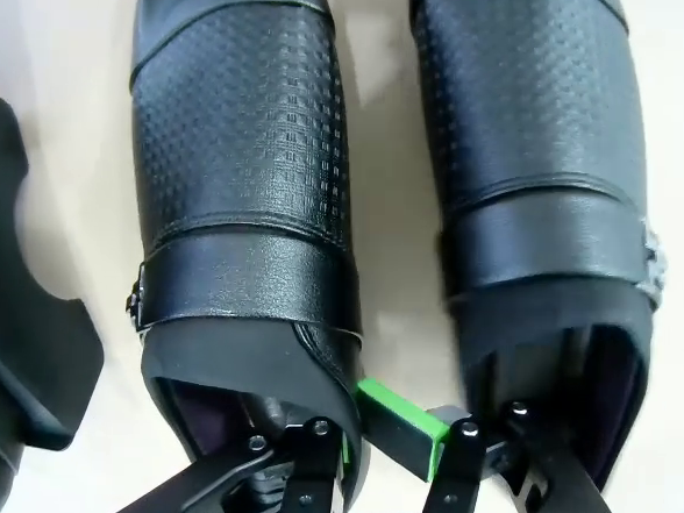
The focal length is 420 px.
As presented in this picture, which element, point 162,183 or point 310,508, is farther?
point 162,183

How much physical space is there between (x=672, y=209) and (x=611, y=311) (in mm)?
144

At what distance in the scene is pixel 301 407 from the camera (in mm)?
111

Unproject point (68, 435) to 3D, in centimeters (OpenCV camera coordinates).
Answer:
(-14.6, 9.5, 17.6)

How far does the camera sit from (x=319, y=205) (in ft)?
0.382

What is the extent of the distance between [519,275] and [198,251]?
0.083 meters

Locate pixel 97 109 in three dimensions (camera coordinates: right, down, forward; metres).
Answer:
(-0.117, -0.070, 0.169)

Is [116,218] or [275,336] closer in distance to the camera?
[275,336]

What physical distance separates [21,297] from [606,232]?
241 mm

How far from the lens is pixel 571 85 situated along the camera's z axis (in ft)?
0.360

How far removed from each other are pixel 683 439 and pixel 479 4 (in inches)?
14.45

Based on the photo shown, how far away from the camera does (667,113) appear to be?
0.517 feet

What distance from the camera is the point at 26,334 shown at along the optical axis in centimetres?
16.3

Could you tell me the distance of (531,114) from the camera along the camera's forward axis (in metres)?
0.107

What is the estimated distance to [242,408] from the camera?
0.124 meters

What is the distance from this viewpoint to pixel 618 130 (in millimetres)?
111

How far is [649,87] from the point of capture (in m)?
0.154

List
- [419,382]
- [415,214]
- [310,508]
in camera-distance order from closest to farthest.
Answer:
[310,508] < [415,214] < [419,382]

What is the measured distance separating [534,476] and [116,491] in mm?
345

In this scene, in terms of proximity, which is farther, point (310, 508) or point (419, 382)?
point (419, 382)

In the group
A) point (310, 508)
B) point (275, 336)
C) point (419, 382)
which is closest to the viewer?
point (310, 508)

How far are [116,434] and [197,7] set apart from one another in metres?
0.274

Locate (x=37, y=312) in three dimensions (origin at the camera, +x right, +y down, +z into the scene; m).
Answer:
(-0.156, 0.028, 0.175)
